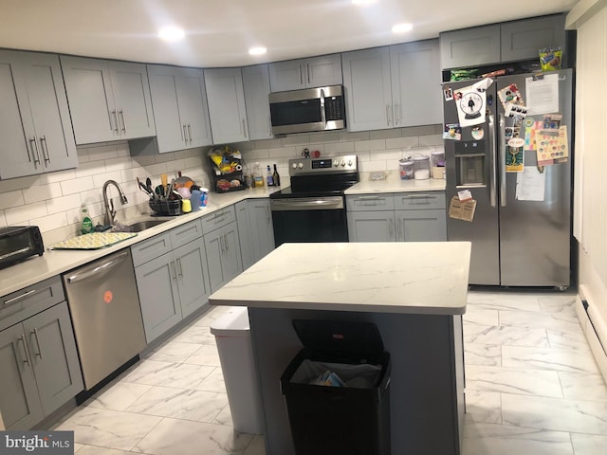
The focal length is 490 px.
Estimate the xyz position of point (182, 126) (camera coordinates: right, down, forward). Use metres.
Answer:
(-1.08, -0.90, 4.38)

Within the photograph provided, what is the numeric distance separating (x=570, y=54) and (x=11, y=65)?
3.83 metres

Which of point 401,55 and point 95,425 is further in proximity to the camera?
point 401,55

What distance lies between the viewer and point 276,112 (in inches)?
189

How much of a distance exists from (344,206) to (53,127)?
2.42m

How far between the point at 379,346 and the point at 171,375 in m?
1.87

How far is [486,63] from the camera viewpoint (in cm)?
387

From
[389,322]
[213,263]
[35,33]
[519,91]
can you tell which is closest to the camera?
[389,322]

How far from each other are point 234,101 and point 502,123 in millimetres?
2530

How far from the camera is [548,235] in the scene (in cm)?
379

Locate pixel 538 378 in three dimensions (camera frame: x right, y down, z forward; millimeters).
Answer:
(1337, 862, 2797)

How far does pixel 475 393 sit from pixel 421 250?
0.94 m

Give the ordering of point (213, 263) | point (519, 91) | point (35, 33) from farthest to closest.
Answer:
point (213, 263) → point (519, 91) → point (35, 33)

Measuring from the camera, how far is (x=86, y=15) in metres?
2.42

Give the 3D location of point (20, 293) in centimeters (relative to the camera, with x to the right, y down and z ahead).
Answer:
(-146, 34, 253)

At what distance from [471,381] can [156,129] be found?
3.03 m

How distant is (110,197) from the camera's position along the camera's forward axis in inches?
157

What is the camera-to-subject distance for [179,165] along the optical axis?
4.82m

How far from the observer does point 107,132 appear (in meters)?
3.58

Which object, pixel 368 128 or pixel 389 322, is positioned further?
pixel 368 128

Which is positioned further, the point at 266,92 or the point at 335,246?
the point at 266,92

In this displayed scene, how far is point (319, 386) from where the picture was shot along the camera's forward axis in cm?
179

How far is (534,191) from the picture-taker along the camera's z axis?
12.2 ft
